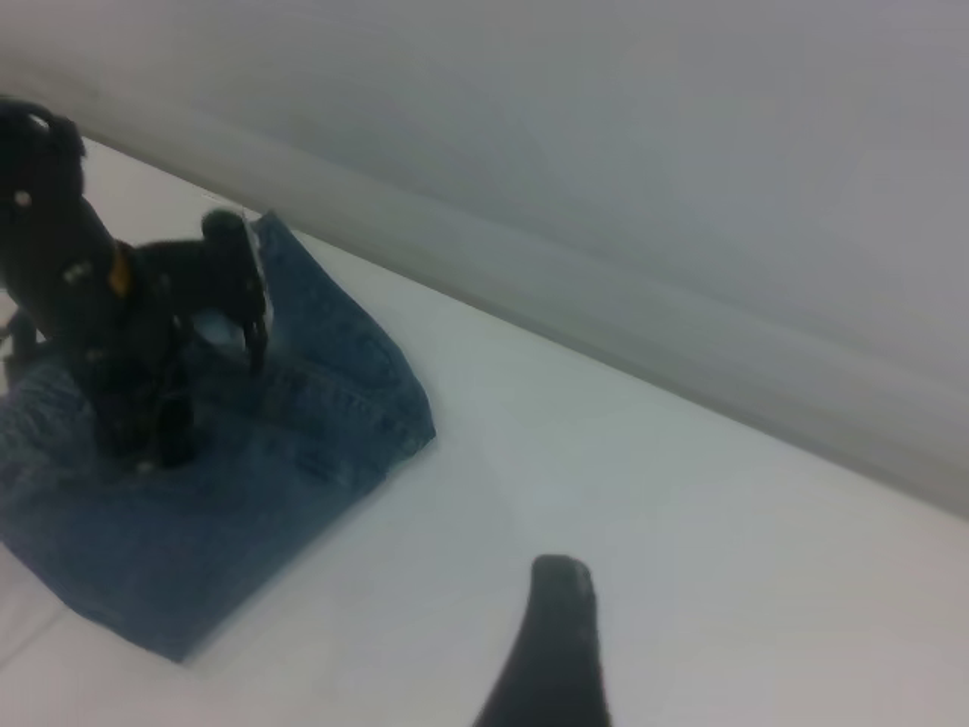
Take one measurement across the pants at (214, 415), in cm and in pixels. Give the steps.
True size ≈ 29.6 cm
Endpoints: (35, 574), (349, 297)
Size in pixels = √((349 − 35)² + (574 − 297)²) = 419 px
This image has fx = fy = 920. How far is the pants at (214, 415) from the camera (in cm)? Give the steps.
Depth = focal length × true size ÷ size in pixels = 920 × 29.6 ÷ 419 = 65.0 cm
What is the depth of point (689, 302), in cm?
72.4
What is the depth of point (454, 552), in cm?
63.3
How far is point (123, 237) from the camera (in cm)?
80.1
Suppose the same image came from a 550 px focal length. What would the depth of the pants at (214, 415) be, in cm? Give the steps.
Depth = focal length × true size ÷ size in pixels = 550 × 29.6 ÷ 419 = 38.9 cm
